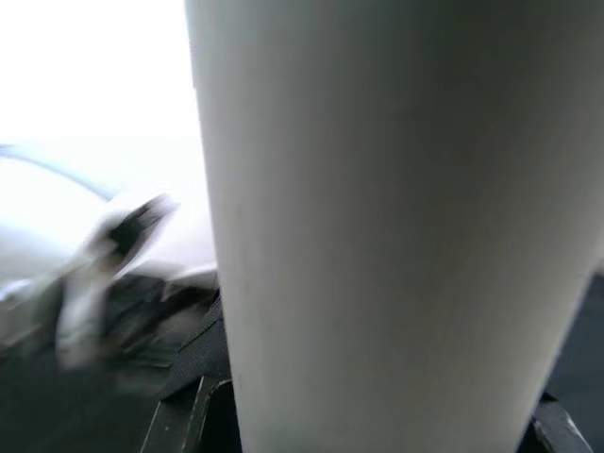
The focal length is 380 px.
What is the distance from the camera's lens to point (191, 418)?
0.201 feet

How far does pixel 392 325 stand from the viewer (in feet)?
0.16

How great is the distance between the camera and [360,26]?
0.04m

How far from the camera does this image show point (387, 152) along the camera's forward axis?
0.04 m

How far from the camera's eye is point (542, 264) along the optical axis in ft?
0.16

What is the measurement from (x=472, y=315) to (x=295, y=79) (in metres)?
0.04

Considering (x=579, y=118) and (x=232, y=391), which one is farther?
(x=232, y=391)

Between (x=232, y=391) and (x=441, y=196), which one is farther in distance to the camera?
(x=232, y=391)

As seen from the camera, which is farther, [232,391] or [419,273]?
[232,391]

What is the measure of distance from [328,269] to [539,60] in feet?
0.10

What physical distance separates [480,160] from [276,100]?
0.94 inches

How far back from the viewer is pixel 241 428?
0.07 meters

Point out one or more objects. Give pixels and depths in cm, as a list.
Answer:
- white leg (396, 227): 4.4 cm

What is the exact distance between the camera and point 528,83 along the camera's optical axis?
0.04 metres

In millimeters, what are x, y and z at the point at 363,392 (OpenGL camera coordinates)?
(8, -24, -55)

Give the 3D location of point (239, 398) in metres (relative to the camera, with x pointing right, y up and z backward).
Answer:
(-0.011, -0.029, -0.063)

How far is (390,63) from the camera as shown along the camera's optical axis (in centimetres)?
3.9

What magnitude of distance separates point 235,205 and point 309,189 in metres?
0.01
